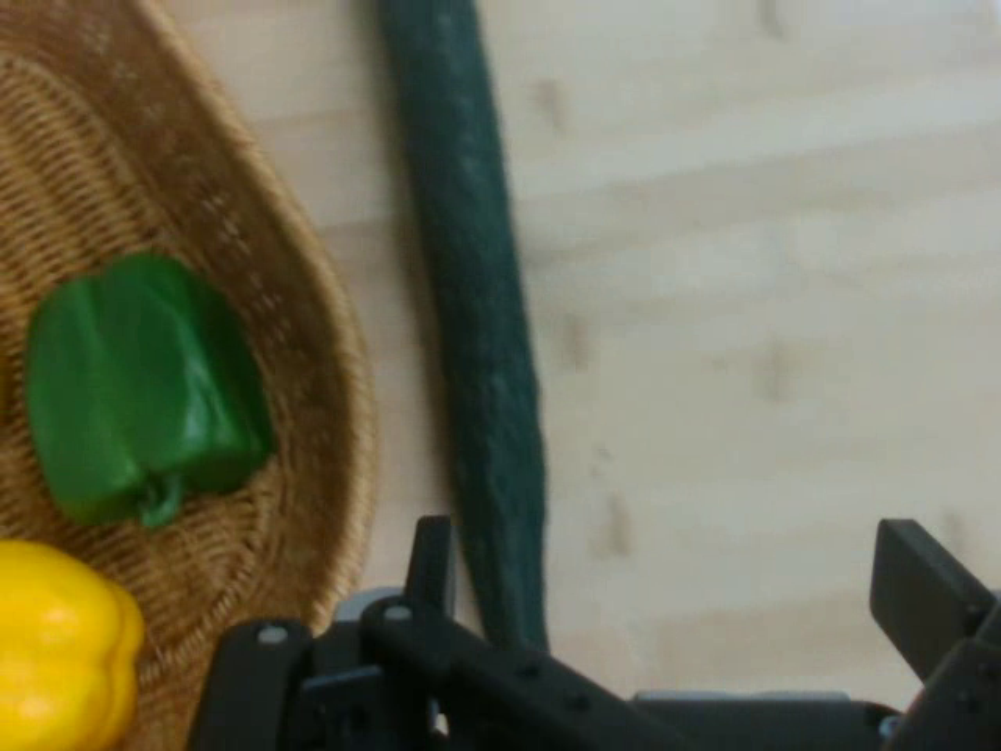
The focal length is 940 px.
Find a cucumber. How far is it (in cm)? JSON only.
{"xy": [432, 35], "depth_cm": 36.2}
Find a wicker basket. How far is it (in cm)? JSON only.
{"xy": [127, 155], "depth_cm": 37.1}
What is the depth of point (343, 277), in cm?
38.3
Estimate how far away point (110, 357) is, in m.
0.309
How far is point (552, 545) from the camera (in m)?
0.329
